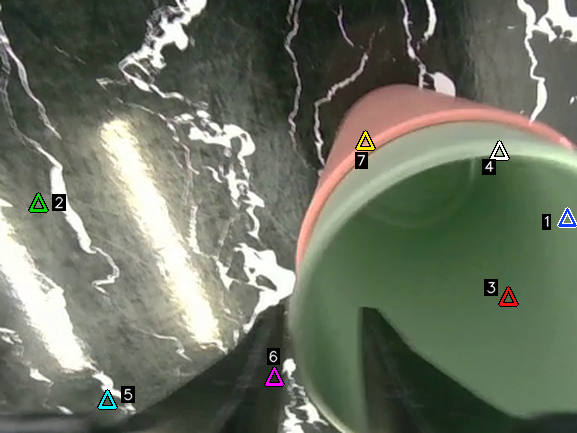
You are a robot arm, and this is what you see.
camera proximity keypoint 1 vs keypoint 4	keypoint 4
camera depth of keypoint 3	18.1 cm
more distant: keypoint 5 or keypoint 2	keypoint 5
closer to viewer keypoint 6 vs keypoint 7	keypoint 6
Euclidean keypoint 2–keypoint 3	23.6 cm
